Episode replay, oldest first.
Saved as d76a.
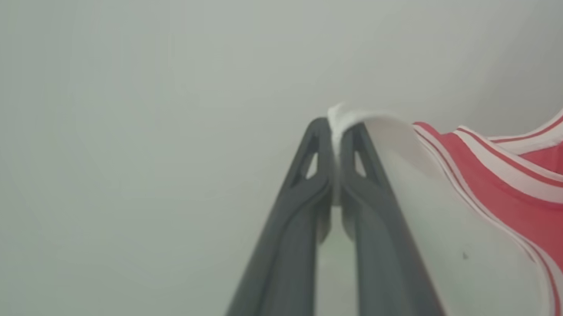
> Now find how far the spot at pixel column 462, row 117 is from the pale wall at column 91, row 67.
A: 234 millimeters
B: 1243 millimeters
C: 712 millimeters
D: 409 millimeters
D: 409 millimeters
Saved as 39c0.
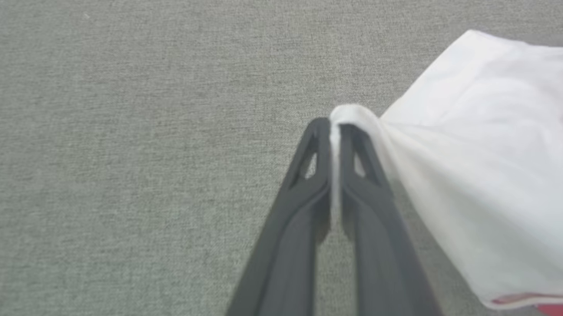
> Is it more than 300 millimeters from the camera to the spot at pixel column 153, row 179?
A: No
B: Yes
A: No
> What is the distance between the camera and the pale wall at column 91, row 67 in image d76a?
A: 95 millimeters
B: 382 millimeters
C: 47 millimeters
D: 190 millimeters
B: 382 millimeters
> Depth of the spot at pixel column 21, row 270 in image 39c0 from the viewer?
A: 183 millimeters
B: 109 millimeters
A: 183 millimeters
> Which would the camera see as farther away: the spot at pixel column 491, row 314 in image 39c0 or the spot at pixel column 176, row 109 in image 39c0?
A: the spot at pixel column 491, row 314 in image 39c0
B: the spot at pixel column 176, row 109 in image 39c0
B: the spot at pixel column 176, row 109 in image 39c0
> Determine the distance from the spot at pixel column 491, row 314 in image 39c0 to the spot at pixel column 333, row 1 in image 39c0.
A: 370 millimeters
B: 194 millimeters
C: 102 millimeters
B: 194 millimeters
